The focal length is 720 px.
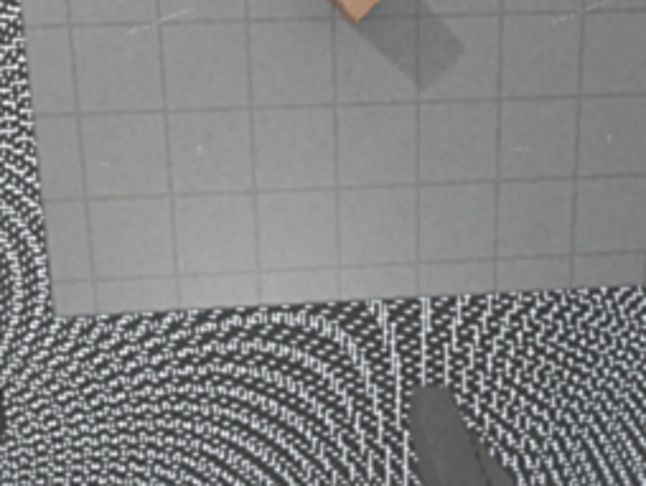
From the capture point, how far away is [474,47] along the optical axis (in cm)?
34.4

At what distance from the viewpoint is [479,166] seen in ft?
1.18

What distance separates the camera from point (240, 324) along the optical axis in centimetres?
123.2

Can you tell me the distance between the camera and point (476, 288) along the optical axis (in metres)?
0.37

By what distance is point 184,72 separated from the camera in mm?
333

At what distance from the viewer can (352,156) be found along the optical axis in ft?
1.15

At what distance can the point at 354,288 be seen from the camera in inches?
14.46
